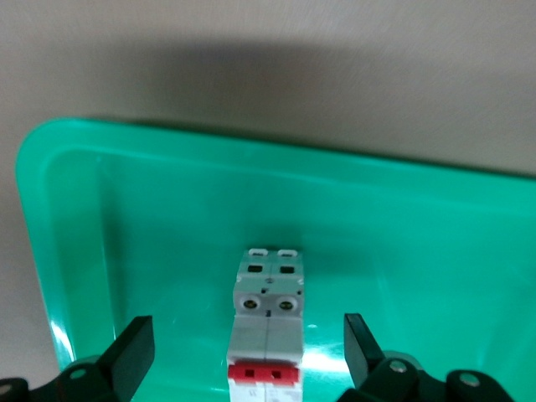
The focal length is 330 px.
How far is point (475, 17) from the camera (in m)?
0.14
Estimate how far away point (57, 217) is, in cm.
17.1
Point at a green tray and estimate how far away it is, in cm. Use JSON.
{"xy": [144, 215], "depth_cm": 19.4}
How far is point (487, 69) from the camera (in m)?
0.15
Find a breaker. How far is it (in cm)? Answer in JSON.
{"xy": [265, 353], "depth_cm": 14.5}
